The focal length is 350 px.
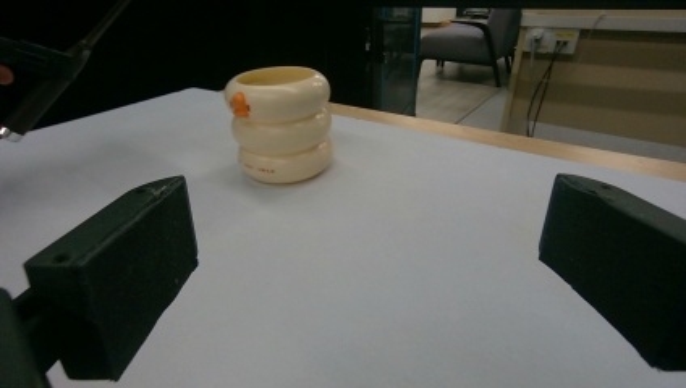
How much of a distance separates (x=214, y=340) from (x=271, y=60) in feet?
4.976

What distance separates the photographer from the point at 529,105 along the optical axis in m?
1.410

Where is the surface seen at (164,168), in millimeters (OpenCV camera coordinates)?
(-206, -29, 405)

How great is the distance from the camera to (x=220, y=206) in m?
0.331

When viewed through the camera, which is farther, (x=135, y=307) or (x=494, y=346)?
(x=494, y=346)

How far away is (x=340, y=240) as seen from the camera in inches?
11.08

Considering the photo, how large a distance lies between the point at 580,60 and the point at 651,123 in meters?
0.315

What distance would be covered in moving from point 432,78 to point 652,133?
250.6cm

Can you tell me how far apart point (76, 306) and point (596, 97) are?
157.2 cm

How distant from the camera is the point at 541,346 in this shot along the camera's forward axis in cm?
19.3

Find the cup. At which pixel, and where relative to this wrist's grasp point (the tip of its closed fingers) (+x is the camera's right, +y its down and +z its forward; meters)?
(282, 125), offset (-0.065, -0.070, 0.215)

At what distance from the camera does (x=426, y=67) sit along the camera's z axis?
3.961m

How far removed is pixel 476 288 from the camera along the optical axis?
0.231 m

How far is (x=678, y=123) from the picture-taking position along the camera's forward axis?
3.732 ft

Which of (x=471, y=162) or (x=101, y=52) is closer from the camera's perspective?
(x=471, y=162)

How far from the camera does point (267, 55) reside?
153.5 centimetres

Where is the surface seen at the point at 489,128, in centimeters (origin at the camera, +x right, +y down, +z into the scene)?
(96.7, -42.9, 231.0)

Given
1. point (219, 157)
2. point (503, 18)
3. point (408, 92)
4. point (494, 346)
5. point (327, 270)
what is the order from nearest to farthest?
point (494, 346), point (327, 270), point (219, 157), point (408, 92), point (503, 18)
